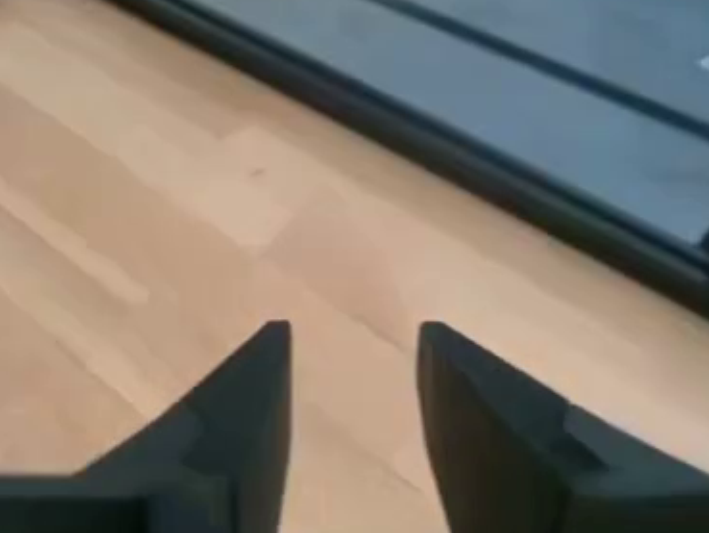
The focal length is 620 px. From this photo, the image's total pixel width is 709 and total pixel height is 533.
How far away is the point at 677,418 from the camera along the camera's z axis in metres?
0.278

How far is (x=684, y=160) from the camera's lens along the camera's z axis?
4.973 ft

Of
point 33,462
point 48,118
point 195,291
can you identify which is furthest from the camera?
point 48,118

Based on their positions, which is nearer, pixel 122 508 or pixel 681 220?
pixel 122 508

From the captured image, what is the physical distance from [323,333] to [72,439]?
11.7cm

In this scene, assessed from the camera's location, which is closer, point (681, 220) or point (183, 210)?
point (183, 210)

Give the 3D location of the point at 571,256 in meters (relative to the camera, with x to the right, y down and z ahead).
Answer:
(0.108, -0.005, 0.324)

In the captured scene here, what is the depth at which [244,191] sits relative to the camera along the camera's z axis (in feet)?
1.095

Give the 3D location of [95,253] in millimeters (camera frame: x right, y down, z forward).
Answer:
(-132, -7, 306)

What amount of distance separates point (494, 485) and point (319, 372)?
0.203 meters

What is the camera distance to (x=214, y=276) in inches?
11.90

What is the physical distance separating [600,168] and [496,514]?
1529 mm

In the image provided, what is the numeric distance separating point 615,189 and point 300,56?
1.240m

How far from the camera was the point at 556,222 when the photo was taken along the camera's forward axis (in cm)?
32.5

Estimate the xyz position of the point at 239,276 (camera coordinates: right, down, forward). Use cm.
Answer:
(-5.7, 0.5, 30.3)

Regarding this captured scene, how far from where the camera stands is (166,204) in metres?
0.326

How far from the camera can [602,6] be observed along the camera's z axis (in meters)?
1.872

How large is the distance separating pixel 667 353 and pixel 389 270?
0.131 metres

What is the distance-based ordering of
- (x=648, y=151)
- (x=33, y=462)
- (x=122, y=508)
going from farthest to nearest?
(x=648, y=151), (x=33, y=462), (x=122, y=508)

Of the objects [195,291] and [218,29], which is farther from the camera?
[218,29]

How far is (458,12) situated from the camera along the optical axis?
1.823 meters

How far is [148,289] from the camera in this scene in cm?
29.6

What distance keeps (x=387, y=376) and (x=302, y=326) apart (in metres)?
0.045
